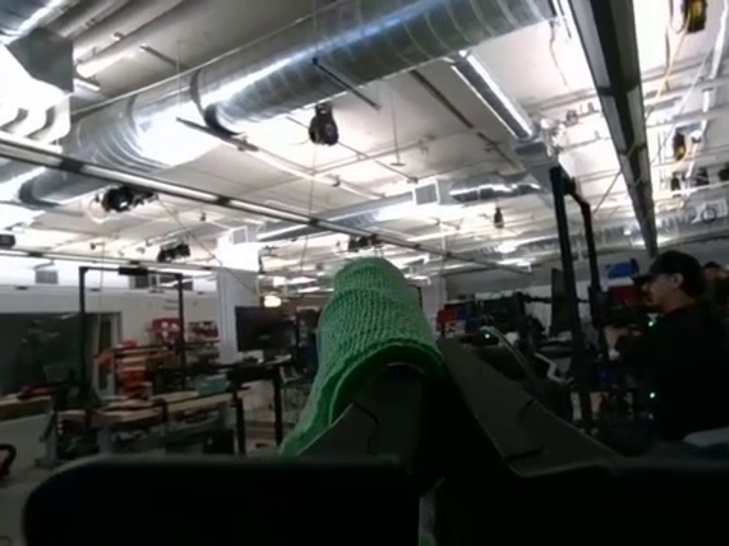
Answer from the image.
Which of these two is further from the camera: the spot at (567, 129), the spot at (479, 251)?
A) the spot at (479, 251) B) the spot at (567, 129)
A)
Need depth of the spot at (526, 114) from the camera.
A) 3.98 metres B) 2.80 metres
A)
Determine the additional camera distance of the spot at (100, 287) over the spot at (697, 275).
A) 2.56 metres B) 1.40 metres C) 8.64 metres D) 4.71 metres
A)
